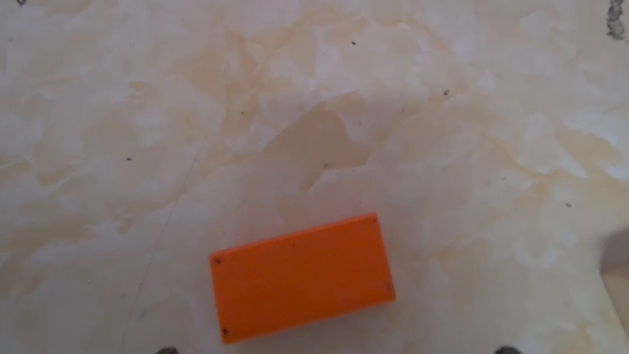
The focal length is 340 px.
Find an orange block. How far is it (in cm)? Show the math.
Position in the image: (301, 277)
Edges: (215, 300), (387, 257)
Span in the image = sqrt((387 - 215)^2 + (300 - 257)^2) = 177 px
Actual span: about 6.1 cm
Distance = focal length * actual span / span in the image = 340 * 6.1 / 177 = 11.7 cm
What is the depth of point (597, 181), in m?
0.14
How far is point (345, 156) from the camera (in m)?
0.14
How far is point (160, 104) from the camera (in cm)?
14.2
